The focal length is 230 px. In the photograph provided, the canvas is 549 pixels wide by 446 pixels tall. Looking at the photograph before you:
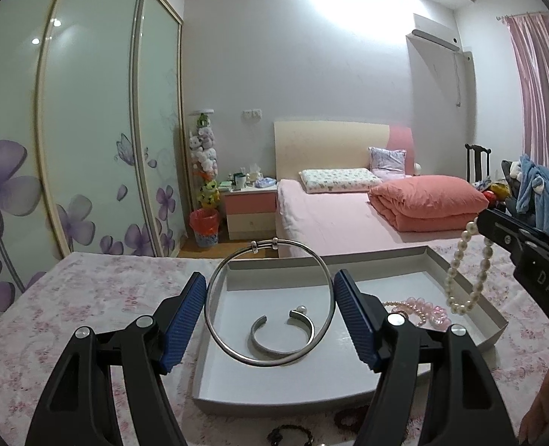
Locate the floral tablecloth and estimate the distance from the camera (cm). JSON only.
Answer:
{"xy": [84, 309], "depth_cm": 23.7}

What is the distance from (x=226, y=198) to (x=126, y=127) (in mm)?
1032

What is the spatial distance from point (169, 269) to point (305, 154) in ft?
6.335

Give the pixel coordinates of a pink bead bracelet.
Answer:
[419, 308]

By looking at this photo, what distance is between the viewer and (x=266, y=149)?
6.971 ft

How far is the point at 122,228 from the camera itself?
111.9 centimetres

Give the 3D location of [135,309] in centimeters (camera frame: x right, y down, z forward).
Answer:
(-18.7, 11.9, 25.7)

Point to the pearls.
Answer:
(459, 268)

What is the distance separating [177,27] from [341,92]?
5.861 feet

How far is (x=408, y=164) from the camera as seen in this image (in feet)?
6.907

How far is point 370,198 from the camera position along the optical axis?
60.08 inches

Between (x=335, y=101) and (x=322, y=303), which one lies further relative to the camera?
(x=335, y=101)

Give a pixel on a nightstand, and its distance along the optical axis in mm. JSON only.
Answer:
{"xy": [251, 212], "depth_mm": 1981}

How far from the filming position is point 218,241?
206.2cm

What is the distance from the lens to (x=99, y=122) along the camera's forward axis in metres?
0.849

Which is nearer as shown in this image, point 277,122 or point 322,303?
point 322,303

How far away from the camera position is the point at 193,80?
183.8 centimetres

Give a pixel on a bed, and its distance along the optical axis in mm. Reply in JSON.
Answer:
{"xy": [346, 215], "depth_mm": 1359}

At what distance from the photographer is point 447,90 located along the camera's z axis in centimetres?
188.1

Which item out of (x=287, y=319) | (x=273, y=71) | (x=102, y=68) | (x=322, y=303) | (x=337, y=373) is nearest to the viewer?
(x=337, y=373)

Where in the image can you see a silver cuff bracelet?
[271, 349]

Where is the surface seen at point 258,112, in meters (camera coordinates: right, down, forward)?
(-0.147, -1.034, 2.001)

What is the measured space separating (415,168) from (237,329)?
8.280 ft
